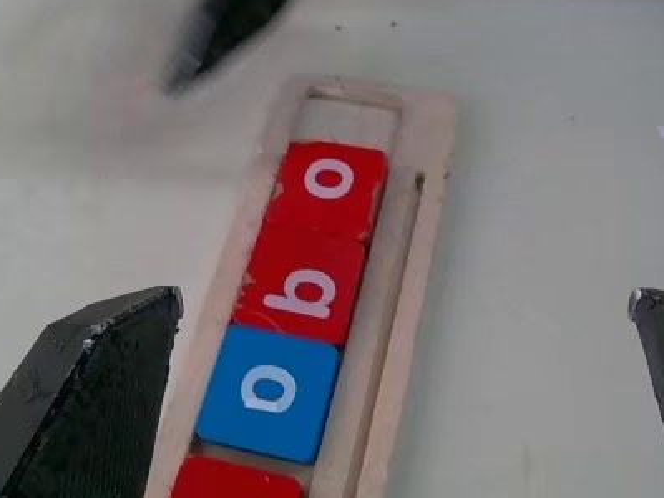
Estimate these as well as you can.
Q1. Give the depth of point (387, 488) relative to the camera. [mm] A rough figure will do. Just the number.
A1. 164

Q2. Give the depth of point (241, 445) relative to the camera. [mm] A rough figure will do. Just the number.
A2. 161

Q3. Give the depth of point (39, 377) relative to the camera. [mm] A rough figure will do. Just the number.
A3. 69

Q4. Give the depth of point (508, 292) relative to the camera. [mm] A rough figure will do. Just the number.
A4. 187

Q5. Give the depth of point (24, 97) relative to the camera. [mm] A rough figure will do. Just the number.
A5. 227

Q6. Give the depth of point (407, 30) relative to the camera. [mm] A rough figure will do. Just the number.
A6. 233

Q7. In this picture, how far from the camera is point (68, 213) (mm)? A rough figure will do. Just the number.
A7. 206

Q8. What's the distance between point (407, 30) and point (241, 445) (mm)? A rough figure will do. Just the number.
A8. 152

